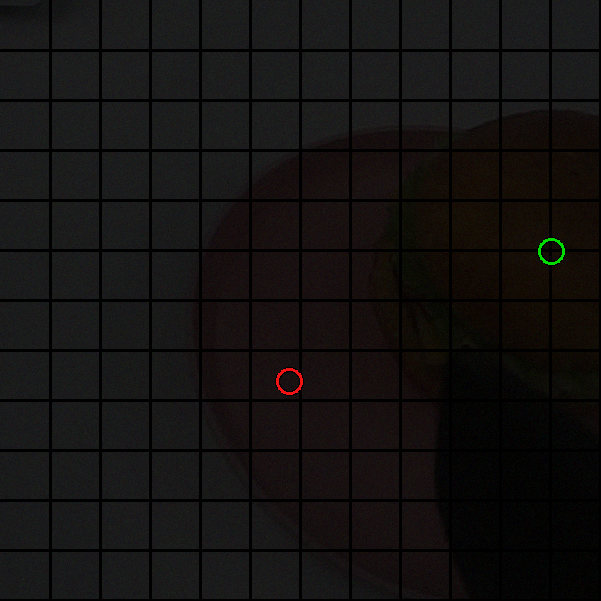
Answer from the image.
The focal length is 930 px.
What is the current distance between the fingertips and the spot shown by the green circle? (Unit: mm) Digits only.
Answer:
231
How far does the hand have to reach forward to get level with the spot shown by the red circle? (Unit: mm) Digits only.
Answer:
226
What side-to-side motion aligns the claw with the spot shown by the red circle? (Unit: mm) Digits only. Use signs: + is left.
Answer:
-51
